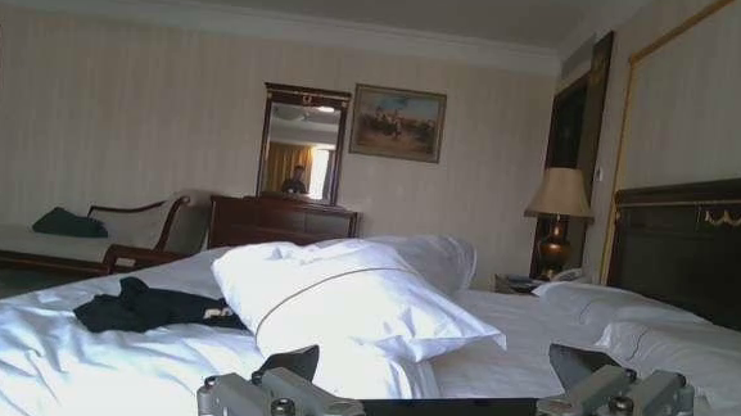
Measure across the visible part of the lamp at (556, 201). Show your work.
Actual span ≈ 54.0 cm
Edge pixels: (549, 168), (568, 256)
Span in pixels = √((568 - 549)² + (256 - 168)²) = 90 px
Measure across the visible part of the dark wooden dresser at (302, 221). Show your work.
Actual span ≈ 110.4 cm
Edge pixels: (211, 221), (357, 221)
Span in pixels = 357 - 211 = 146 px
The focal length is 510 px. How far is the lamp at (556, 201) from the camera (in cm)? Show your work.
Distance = focal length · actual span / span in pixels = 510 · 54.0 / 90 = 306.0 cm
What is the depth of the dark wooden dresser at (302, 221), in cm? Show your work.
Distance = focal length · actual span / span in pixels = 510 · 110.4 / 146 = 385.6 cm
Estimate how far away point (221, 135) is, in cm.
419.7
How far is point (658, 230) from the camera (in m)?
2.217
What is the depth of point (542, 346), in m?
1.487
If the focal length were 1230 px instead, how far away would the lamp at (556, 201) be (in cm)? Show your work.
Distance = focal length · actual span / span in pixels = 1230 · 54.0 / 90 = 738.0 cm
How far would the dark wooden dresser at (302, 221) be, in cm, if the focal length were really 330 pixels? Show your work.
Distance = focal length · actual span / span in pixels = 330 · 110.4 / 146 = 249.5 cm
